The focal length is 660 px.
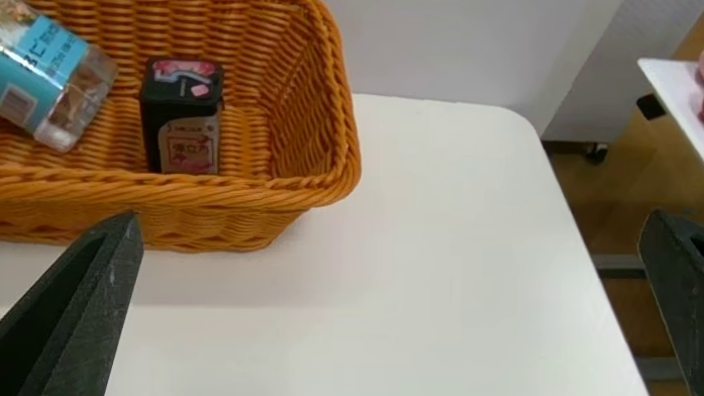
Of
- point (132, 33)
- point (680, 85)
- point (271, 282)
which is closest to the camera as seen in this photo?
point (271, 282)

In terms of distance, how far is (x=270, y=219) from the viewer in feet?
1.253

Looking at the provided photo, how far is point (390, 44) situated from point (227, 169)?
172mm

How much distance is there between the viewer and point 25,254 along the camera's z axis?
1.259ft

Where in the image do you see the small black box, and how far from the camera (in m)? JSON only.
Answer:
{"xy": [181, 113], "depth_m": 0.353}

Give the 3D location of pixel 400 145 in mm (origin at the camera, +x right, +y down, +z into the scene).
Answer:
(38, -40, 538)

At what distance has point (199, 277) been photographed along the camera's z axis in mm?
401

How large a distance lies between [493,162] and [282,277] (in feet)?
0.733

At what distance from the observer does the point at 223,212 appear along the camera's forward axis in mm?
359

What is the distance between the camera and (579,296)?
1.526 ft

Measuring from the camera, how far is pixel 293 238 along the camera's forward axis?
441mm

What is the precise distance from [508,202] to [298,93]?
186mm

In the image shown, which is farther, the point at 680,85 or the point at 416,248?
the point at 680,85

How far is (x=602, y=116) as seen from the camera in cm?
169.1

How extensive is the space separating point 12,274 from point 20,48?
0.425ft

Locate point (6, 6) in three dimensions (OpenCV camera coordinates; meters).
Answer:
(-0.199, -0.109, 0.383)

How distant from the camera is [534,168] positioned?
1.827 ft

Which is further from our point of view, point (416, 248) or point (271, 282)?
point (416, 248)
